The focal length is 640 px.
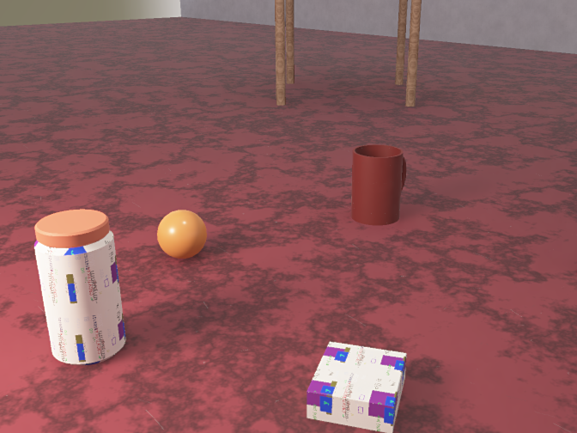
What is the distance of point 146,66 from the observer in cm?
264.3

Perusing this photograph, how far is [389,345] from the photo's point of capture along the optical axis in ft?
2.197

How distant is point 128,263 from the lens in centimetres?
86.8

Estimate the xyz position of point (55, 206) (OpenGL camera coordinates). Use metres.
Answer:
(-0.391, 0.017, -1.080)

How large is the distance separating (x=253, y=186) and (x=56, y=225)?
58.3 centimetres

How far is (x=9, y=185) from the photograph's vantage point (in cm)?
119.0

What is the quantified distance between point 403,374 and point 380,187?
1.359ft

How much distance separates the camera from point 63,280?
1.979 feet

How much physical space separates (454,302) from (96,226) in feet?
1.371

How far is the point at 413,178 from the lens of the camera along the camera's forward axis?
1.208 metres

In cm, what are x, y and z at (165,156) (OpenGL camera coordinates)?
(-26.2, 12.7, -136.2)

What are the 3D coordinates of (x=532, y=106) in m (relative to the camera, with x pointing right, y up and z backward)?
(0.715, 0.323, -1.842)

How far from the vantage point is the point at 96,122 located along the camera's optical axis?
1675 millimetres

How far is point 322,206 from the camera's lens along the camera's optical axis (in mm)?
1067

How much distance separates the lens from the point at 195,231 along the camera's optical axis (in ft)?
2.785

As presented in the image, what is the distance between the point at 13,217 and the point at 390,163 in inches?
23.83

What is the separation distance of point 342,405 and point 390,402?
4.2 centimetres
